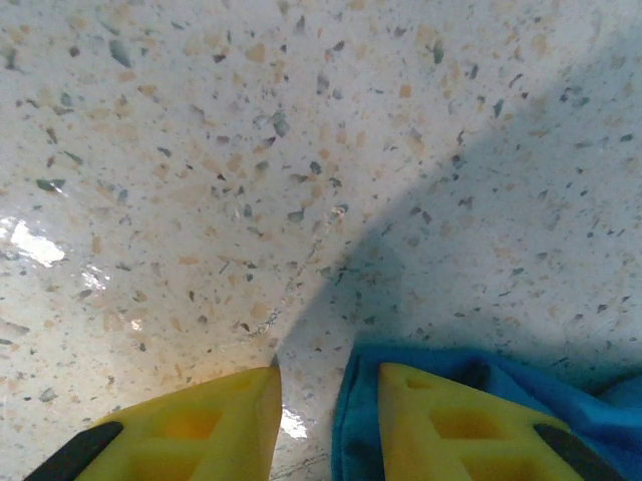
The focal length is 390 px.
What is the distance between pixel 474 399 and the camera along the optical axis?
7.1cm

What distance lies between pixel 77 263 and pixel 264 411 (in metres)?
0.045

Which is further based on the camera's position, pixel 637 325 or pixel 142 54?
pixel 637 325

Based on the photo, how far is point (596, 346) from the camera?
0.106m

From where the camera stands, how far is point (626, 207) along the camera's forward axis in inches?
3.63

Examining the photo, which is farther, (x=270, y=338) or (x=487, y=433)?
(x=270, y=338)

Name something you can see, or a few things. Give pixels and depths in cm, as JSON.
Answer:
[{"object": "blue shirt", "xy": [562, 386], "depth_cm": 9.9}, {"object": "speckled table", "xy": [251, 150], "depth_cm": 7.2}]

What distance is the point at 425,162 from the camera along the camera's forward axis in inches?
3.12

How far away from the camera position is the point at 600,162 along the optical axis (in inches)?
3.42

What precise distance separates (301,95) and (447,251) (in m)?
0.046

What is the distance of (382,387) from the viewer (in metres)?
0.084

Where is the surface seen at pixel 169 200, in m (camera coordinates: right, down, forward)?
(-0.028, -0.007, 0.073)

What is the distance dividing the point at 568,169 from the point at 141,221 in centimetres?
9.0

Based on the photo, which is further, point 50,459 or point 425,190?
point 425,190

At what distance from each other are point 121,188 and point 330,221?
40 millimetres

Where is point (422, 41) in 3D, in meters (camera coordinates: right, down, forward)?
(0.019, -0.036, 0.071)

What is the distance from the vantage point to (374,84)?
0.072 m

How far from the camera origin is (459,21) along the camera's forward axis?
71 millimetres
